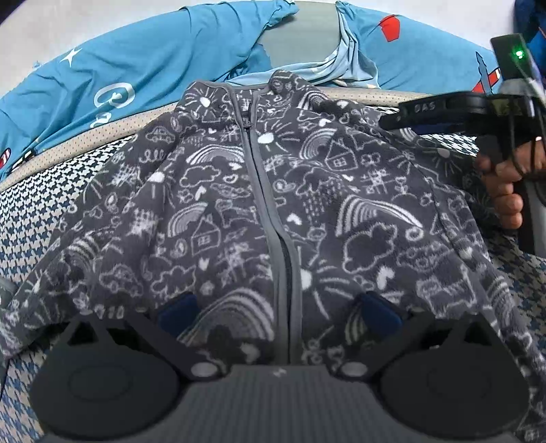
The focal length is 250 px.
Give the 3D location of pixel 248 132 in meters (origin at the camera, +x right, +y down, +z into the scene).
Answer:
(-0.033, -0.114, 0.266)

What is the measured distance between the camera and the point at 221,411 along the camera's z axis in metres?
0.045

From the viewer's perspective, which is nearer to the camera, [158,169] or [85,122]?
[158,169]

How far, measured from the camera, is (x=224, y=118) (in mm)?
272

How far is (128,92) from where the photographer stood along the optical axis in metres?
0.295

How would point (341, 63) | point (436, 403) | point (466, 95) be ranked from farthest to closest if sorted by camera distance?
point (341, 63) > point (466, 95) > point (436, 403)

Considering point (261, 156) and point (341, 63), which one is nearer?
point (261, 156)

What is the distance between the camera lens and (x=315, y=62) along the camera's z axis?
0.321m

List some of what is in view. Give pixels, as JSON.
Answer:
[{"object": "blue-and-white houndstooth cover", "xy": [44, 191]}, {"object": "zip jacket", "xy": [259, 211]}]

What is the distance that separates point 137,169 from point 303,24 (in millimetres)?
323

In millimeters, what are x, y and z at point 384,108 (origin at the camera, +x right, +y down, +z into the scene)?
(169, -206, 350)

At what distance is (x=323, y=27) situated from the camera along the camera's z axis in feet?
0.970

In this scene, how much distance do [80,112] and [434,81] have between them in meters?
0.647

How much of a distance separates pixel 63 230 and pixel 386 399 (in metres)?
0.273

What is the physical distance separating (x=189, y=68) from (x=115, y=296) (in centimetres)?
33.2

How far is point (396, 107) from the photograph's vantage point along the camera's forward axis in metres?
0.363

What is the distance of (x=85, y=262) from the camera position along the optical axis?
0.153 metres

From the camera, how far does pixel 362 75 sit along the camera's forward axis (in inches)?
13.43
